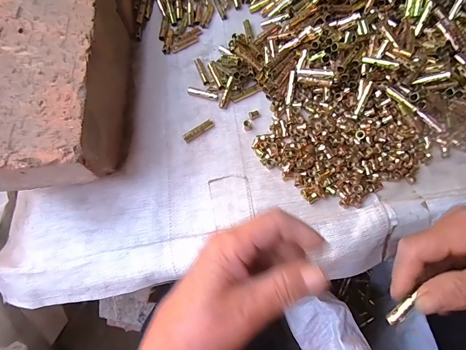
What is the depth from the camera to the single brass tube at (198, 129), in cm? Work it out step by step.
Edge pixels: (183, 140), (213, 121)
Real size parallel to the image plane ≈ 4.1 cm
Size in pixels = √((213 − 183)² + (140 − 121)²) = 36 px
Focal length ≈ 300 px
Distance from the camera = focal length × real size / size in pixels = 300 × 4.1 / 36 = 34.2 cm
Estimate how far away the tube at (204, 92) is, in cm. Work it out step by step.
Edge pixels: (187, 89), (218, 97)
Real size parallel to the image plane ≈ 4.1 cm
Size in pixels = √((218 − 187)² + (97 − 89)²) = 32 px
Distance from the camera = focal length × real size / size in pixels = 300 × 4.1 / 32 = 38.4 cm
